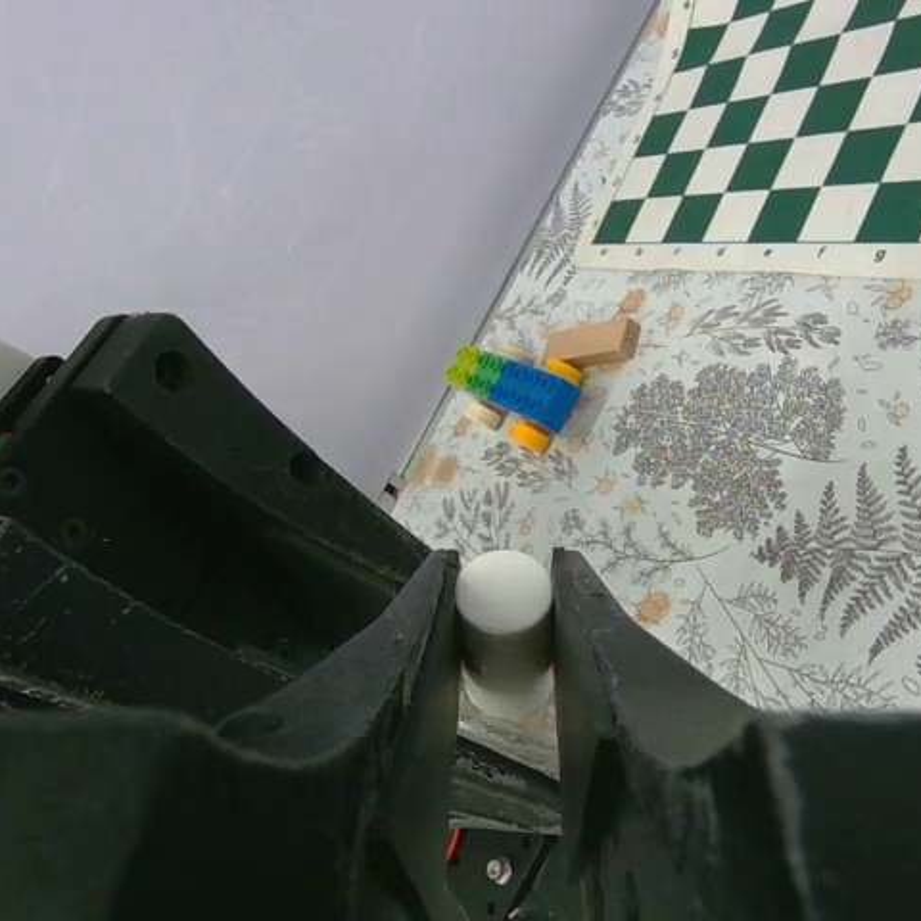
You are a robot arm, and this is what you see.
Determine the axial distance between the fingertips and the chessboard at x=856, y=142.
Approx. 36.5 centimetres.
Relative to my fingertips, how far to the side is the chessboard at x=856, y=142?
19.9 centimetres to the right.
